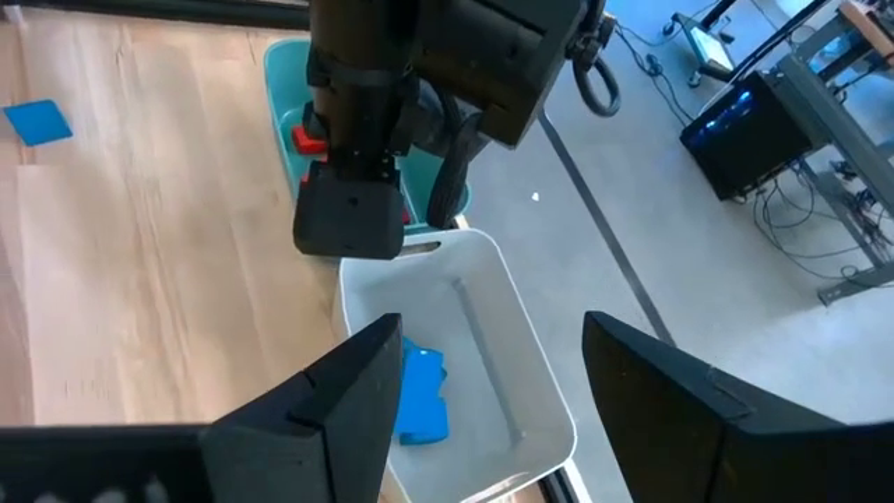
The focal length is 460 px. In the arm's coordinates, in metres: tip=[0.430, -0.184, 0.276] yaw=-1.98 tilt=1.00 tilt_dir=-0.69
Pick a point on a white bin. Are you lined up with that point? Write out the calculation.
White bin: at (524, 351)
Where the gripper would land if lowered vertically: (314, 475)
Offset right in the image ≈ 0.143 m
Offset up in the image ≈ 0.093 m
Image right, in the arm's axes = (cos(yaw), sin(yaw)) = (cos(-1.98), sin(-1.98)) = (-0.398, -0.917)
Image up, in the arm's axes = (-sin(yaw), cos(yaw)) = (0.917, -0.398)
Move = offset right * image right + offset up * image up = 0.143 * (-0.398, -0.917) + 0.093 * (0.917, -0.398) = (0.028, -0.168) m
New position = tip + move = (0.430, -0.184) + (0.028, -0.168) = (0.458, -0.352) m
Length of the move = sqrt(0.028^2 + (-0.168)^2) = 0.170 m
Lined up (within 0.02 m)? 0.170 >= 0.02, so no
